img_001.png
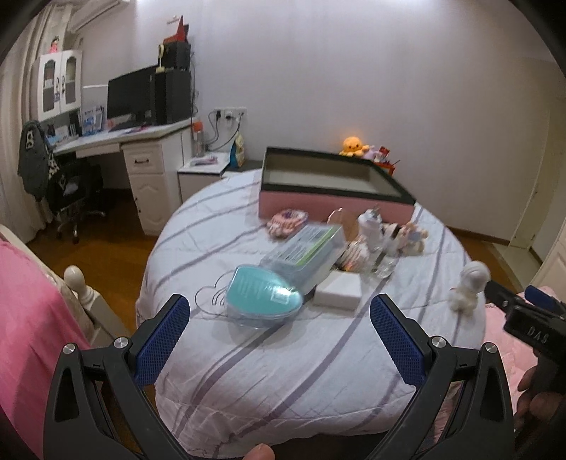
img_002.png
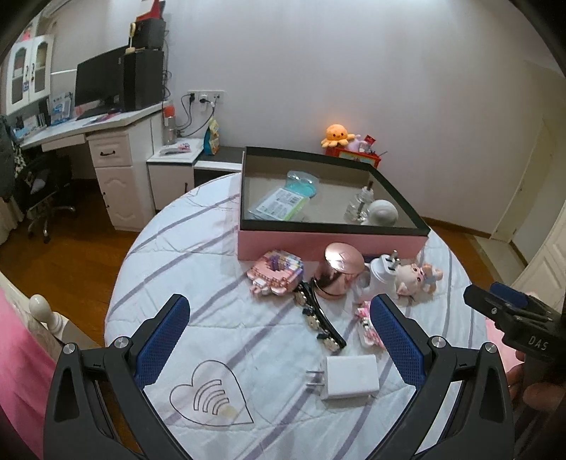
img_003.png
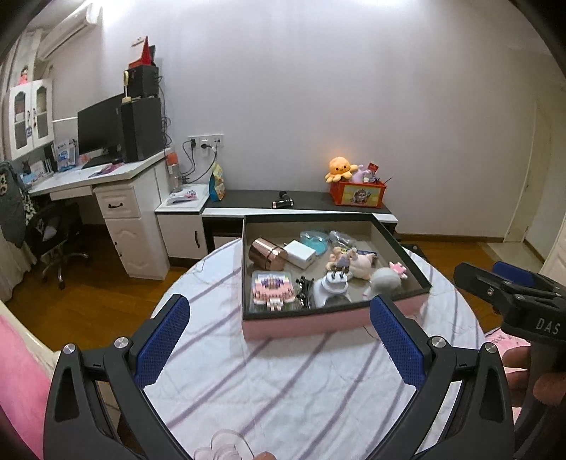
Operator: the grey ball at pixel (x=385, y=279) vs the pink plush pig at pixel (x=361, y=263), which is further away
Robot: the pink plush pig
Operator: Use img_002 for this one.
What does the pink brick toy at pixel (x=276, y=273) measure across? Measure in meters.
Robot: 0.063 m
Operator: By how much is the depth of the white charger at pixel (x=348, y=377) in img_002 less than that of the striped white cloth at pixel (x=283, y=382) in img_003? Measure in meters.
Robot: 0.063 m
